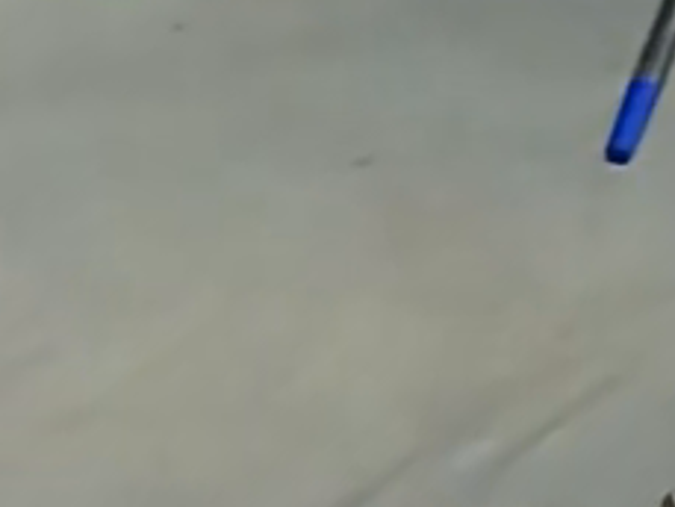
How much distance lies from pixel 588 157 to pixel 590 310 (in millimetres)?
50

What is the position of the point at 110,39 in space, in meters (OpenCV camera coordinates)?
(-0.061, -0.057, 0.455)

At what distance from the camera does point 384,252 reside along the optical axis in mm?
401

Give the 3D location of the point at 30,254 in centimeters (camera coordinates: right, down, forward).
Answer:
(-7.3, 0.0, 40.7)

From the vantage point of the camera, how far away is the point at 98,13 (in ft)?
1.520

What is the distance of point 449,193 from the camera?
0.410m

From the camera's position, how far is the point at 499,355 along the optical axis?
1.237 ft

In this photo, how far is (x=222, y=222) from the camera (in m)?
0.410

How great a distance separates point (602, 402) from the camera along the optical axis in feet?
1.198

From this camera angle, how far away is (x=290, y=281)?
39.7 centimetres

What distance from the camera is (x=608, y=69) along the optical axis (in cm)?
43.6

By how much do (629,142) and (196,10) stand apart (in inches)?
4.98

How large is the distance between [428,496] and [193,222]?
0.098 metres

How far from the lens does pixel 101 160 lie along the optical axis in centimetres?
42.6

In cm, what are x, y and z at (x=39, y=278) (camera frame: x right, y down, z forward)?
(-7.0, 0.6, 40.2)

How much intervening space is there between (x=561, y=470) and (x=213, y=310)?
0.297 feet
